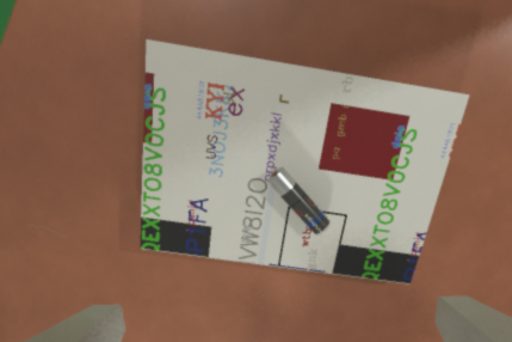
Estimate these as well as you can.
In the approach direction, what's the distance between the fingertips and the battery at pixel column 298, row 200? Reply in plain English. 6.3 inches along the approach axis.
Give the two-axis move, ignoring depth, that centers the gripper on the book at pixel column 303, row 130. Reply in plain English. Translate 0.7 inches right and 1.0 inches up.
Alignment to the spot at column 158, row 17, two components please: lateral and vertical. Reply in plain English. Needs 2.9 inches left and 3.7 inches up to point at the spot at column 158, row 17.
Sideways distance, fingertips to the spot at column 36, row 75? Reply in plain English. Maybe 6.2 inches left.
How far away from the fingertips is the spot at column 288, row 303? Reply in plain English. About 9.0 inches.
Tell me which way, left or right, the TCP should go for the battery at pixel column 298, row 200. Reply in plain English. For the battery at pixel column 298, row 200, it's right.
